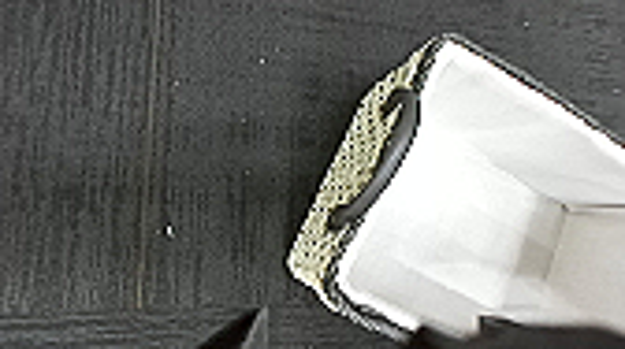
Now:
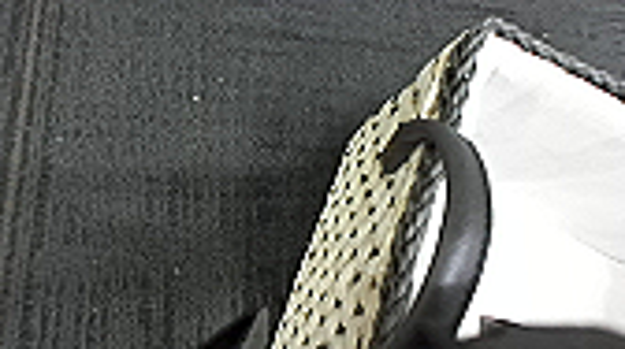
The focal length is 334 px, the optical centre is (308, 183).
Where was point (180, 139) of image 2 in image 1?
[250, 89]
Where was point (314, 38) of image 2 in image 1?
[345, 20]
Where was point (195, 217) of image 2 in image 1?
[260, 140]
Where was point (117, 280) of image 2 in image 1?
[213, 174]
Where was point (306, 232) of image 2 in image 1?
[329, 156]
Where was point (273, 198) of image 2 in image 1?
[310, 132]
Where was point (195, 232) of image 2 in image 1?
[259, 150]
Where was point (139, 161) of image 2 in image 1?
[225, 102]
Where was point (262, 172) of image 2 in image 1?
[303, 115]
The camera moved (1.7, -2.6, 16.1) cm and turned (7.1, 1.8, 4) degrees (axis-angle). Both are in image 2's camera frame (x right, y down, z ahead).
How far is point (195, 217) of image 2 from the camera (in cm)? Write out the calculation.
Same point in image 1: (260, 140)
Lens distortion: small
With the camera's turn undone = (260, 140) rotated by (-7.1, -1.8, -4) degrees = (248, 185)
Shift in x = 248 − 195 = 53 px
Pixels from centre = 248 − 308 = -60 px
Depth = (focal length × move right − pixels from centre × move ahead) ÷ shift = (334 × 1.7 − (-60) × 16.1) ÷ 53 = (567.8 − (-966)) ÷ 53 = 1533.8 ÷ 53 = 28.9 cm
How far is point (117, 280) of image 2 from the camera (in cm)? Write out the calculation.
Same point in image 1: (213, 174)
Lens distortion: small
With the camera's turn undone = (213, 174) rotated by (-7.1, -1.8, -4) degrees = (202, 223)
Shift in x = 202 − 117 = 85 px
Pixels from centre = 202 − 308 = -106 px
Depth = (focal length × move right − pixels from centre × move ahead) ÷ shift = (334 × 1.7 − (-106) × 16.1) ÷ 85 = (567.8 − (-1706.6)) ÷ 85 = 2274.4 ÷ 85 = 26.8 cm
